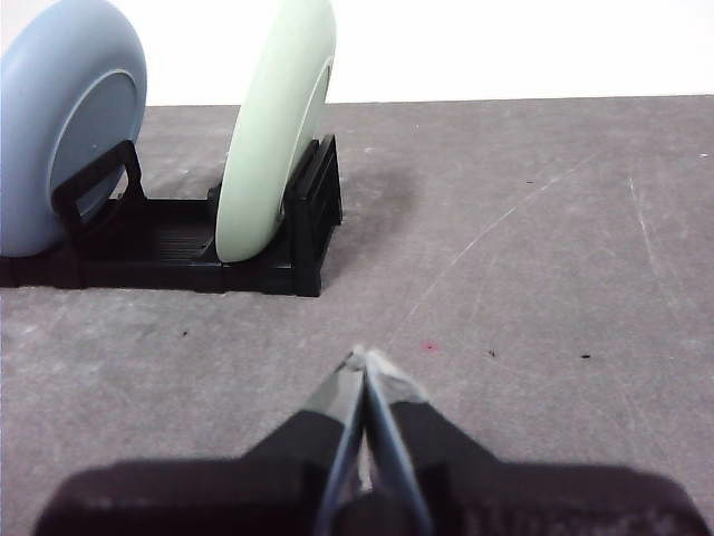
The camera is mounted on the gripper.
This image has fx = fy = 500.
The camera's distance to the surface at x=462, y=18 is greater than its distance to the surface at x=298, y=163 by 339 mm.
Along the camera's viewing axis, the surface at x=437, y=51 is 704 mm out.
Seen from the camera, the surface at x=466, y=180 lies at a depth of 505 mm.
